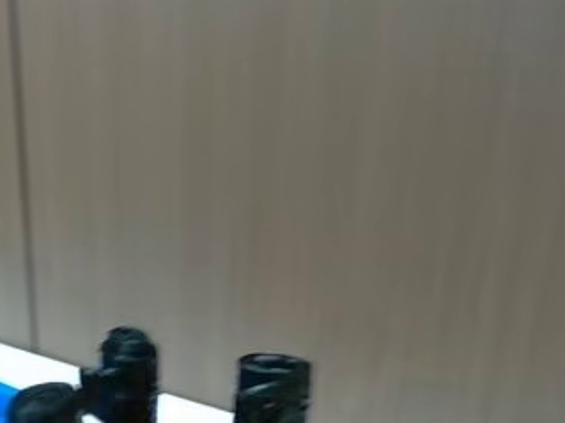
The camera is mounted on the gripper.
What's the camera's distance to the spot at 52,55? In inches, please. about 25.8 inches
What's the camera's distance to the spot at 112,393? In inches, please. about 17.0 inches
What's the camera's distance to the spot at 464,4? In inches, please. about 20.4 inches
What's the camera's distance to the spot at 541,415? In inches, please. about 22.0 inches
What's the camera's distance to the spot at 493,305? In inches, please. about 21.8 inches
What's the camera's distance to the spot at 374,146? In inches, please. about 22.1 inches
